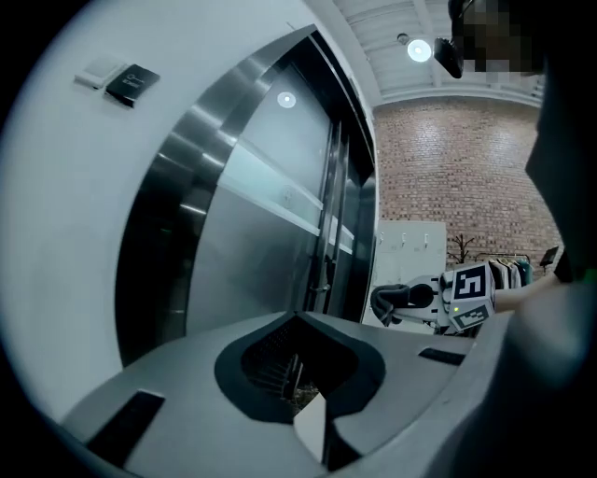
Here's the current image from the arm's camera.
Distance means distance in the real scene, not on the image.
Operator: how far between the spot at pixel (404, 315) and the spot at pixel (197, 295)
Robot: ~56.7 centimeters.
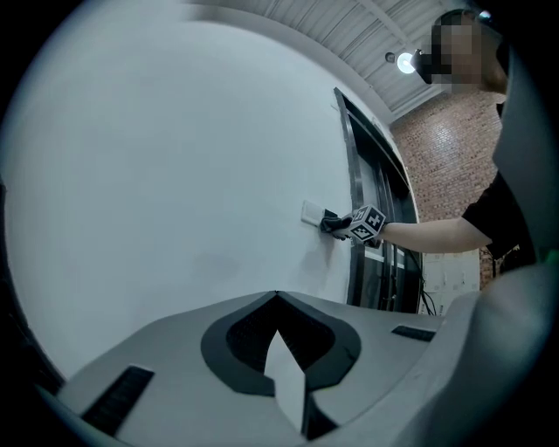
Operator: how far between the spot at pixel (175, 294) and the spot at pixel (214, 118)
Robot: ~56.9 centimeters.
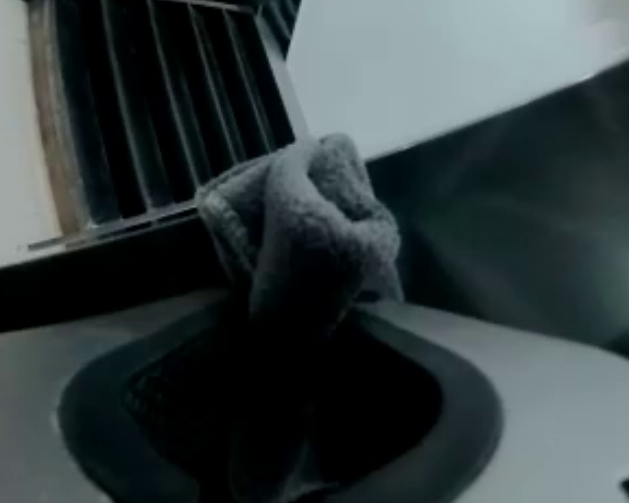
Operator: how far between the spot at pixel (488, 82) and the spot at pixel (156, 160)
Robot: ~299.8 centimeters.
